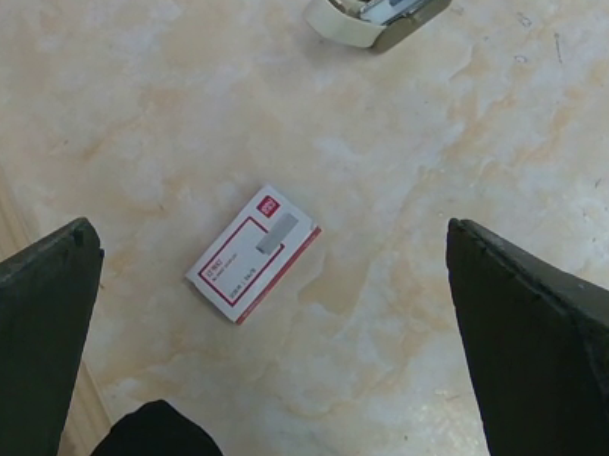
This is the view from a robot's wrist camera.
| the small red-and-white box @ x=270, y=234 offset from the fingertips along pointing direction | 9 cm |
